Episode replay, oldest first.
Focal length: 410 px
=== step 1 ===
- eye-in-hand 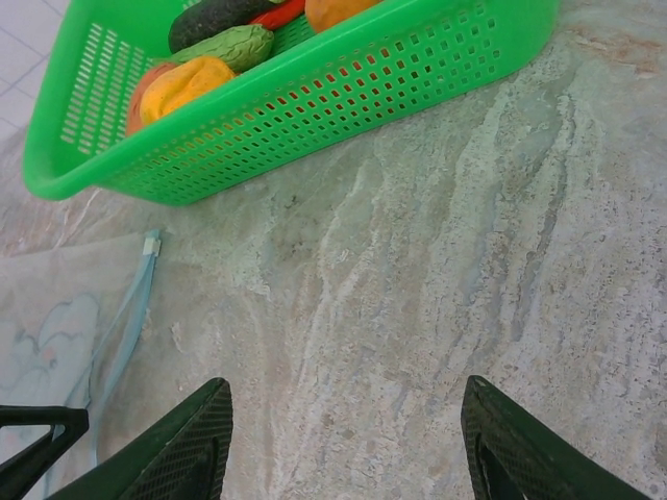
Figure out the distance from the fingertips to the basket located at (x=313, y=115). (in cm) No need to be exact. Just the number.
18
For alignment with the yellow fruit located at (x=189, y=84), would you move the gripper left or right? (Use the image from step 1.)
left
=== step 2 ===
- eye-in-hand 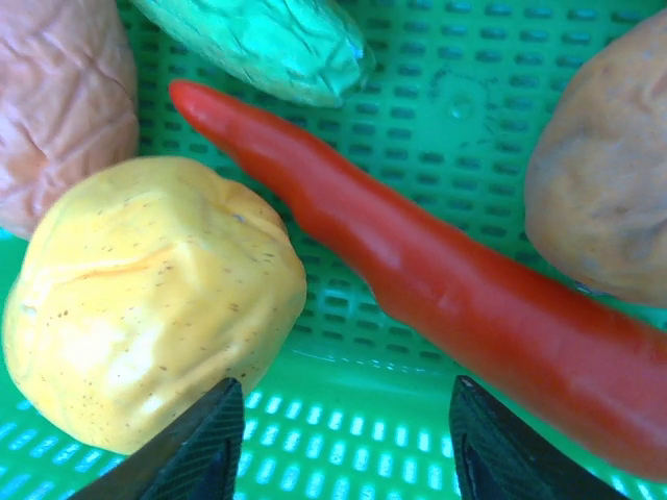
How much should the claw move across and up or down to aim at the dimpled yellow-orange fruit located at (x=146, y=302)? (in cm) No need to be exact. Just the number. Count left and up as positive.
+4, +3
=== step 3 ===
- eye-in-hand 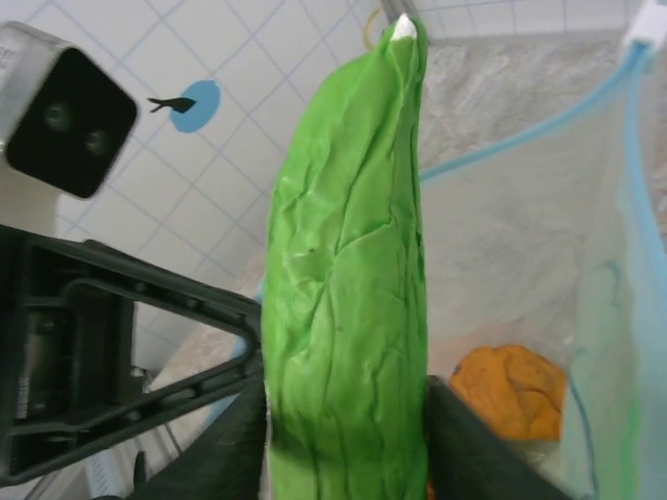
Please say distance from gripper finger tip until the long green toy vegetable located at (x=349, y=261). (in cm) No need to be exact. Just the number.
4
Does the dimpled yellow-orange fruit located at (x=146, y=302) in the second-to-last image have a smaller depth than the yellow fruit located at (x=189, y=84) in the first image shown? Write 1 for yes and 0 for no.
1
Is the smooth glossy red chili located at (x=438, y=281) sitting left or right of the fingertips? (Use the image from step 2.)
right
